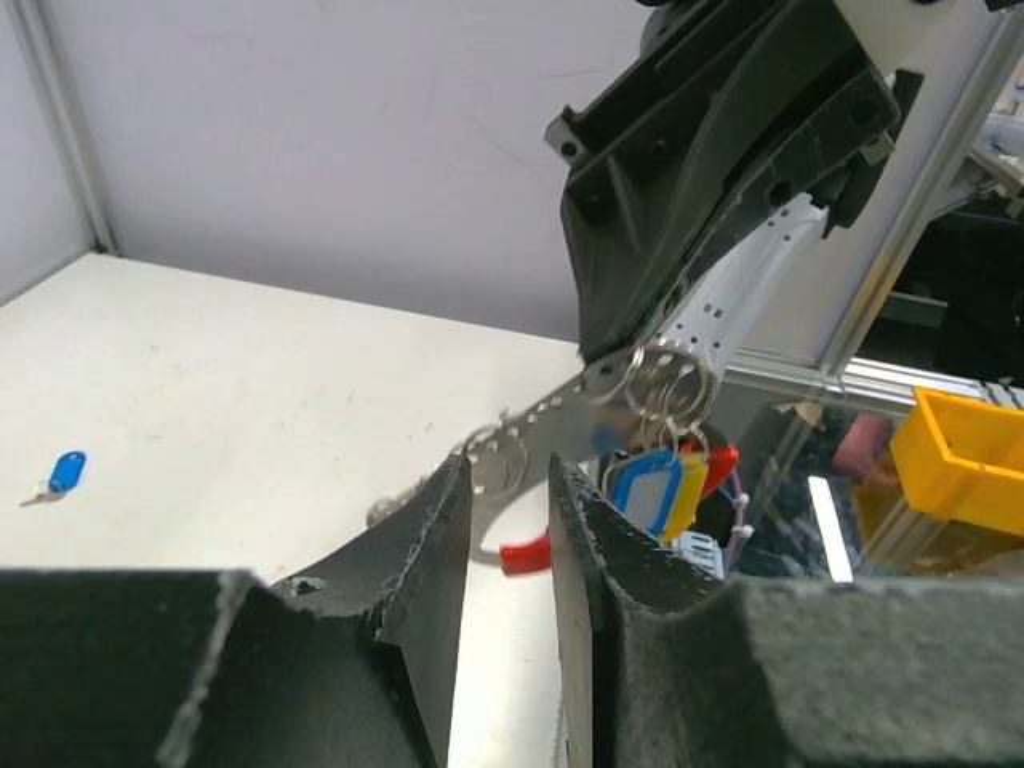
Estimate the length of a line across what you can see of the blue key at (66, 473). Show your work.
Real size ≈ 4.0 cm
Opposite edges: (59, 492), (75, 452)
Size in pixels = √((75 − 59)² + (492 − 452)²) = 43 px
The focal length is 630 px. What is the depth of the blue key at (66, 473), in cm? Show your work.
Depth = focal length × real size / size in pixels = 630 × 4.0 / 43 = 58.6 cm
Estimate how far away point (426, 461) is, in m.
0.610
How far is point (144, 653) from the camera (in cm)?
3.2
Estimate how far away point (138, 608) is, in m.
0.033
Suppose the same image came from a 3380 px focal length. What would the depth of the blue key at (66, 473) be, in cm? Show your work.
Depth = focal length × real size / size in pixels = 3380 × 4.0 / 43 = 314.4 cm
